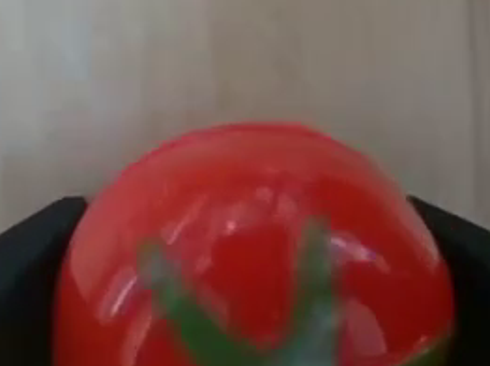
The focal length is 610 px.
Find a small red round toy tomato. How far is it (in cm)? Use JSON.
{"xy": [253, 288], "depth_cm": 6.8}
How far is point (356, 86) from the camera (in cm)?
11.2
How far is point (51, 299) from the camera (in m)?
0.08
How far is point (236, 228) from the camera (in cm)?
6.9
